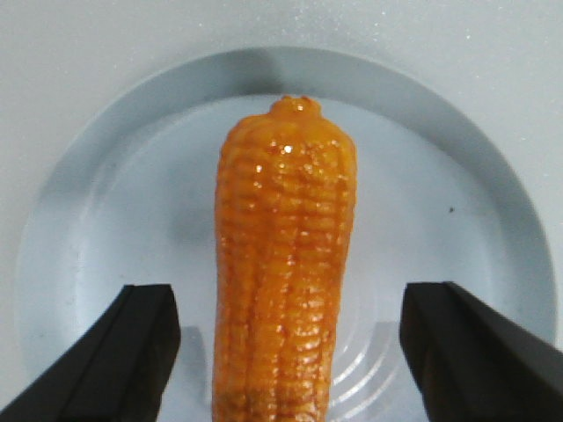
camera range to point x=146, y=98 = 16.1 cm
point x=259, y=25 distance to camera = 15.9 cm
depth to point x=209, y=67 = 15.9 cm
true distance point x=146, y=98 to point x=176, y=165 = 2.7 cm
